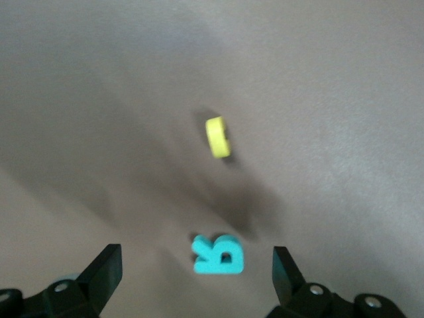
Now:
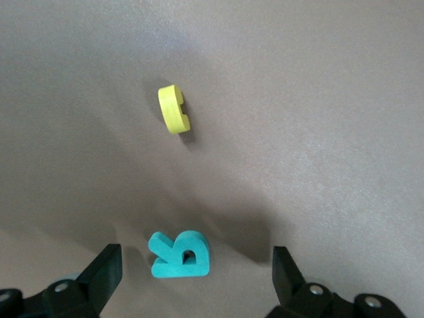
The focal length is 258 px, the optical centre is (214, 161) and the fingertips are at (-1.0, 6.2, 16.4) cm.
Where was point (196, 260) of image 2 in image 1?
[232, 260]
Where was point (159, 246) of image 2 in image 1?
[200, 247]
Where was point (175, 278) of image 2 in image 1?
[213, 274]
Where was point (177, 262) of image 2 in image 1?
[215, 261]
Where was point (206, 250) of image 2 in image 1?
[241, 252]
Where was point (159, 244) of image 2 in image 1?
[200, 246]
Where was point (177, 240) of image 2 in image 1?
[215, 243]
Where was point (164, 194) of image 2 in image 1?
[207, 204]
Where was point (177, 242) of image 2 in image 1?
[215, 244]
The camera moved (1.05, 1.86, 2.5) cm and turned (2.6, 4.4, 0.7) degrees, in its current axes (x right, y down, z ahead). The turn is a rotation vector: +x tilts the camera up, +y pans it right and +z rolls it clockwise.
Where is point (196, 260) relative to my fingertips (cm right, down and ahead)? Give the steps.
Same point in image 1: (232, 260)
Lens distortion: small
Without the rotation = (232, 260) rotated by (-2.6, -4.4, -0.7) degrees = (214, 273)
Parallax in x = 214 − 196 = 18 px
Pixels from centre = 214 − 214 = 0 px
Depth = (focal length × move right − pixels from centre × move ahead) / parallax = (258 × 1.05 − 0 × 2.5) / 18 = (270.9 − 0) / 18 = 270.9 / 18 = 15.0 cm
Right of the camera = (x − centre x) × depth / focal length = (196 − 214) × 15.0 / 258 = -1.0 cm
Down from the camera = (y − centre y) × depth / focal length = (260 − 161) × 15.0 / 258 = 5.8 cm
Offset = (right, down, depth) − fingertips = (-1.0, 5.8, 15.0) − (-1.0, 6.2, 16.4) = (0.0, -0.4, -1.4) cm
If I closed now, would that point be between the fingertips? yes
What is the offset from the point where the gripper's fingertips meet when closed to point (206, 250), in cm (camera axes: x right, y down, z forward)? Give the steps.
Same point in image 1: (241, 252)
Lens distortion: small
Without the rotation = (241, 252) rotated by (-2.6, -4.4, -0.7) degrees = (223, 265)
Parallax in x = 223 − 206 = 17 px
Pixels from centre = 223 − 214 = 9 px
Depth = (focal length × move right − pixels from centre × move ahead) / parallax = (258 × 1.05 − 9 × 2.5) / 17 = (270.9 − 22.5) / 17 = 248.4 / 17 = 14.6 cm
Right of the camera = (x − centre x) × depth / focal length = (206 − 214) × 14.6 / 258 = -0.5 cm
Down from the camera = (y − centre y) × depth / focal length = (250 − 161) × 14.6 / 258 = 5.0 cm
Offset = (right, down, depth) − fingertips = (-0.5, 5.0, 14.6) − (-1.0, 6.2, 16.4) = (0.5, -1.2, -1.8) cm
If I closed now, would that point be between the fingertips? maybe
